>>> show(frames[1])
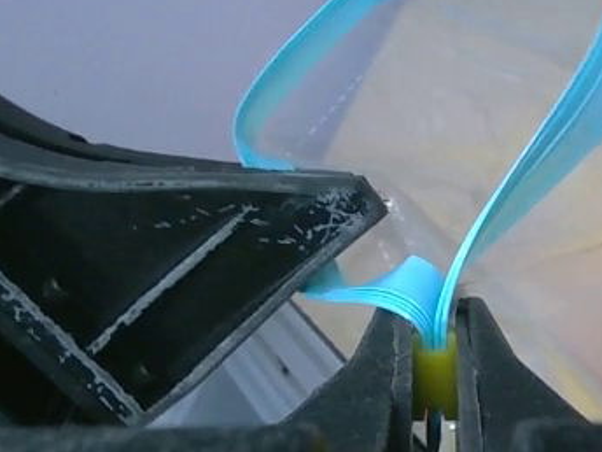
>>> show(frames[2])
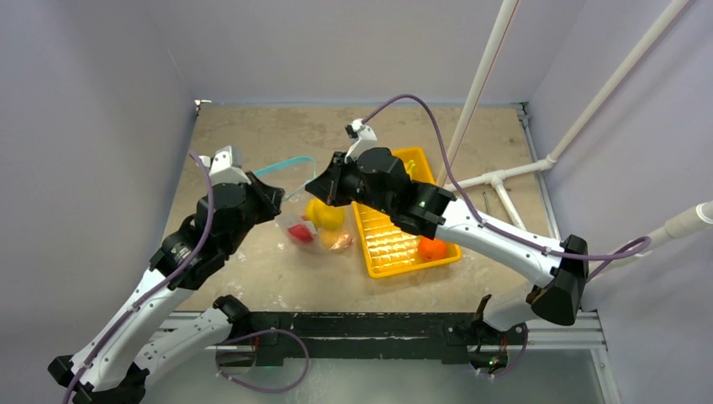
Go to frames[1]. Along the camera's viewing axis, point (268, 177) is 0.200 m out.
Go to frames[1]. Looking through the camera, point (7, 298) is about 0.185 m away.
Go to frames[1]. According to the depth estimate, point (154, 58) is 0.605 m from the camera.
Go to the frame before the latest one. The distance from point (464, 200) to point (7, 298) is 0.410 m.
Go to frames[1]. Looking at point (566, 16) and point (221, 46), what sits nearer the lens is point (566, 16).
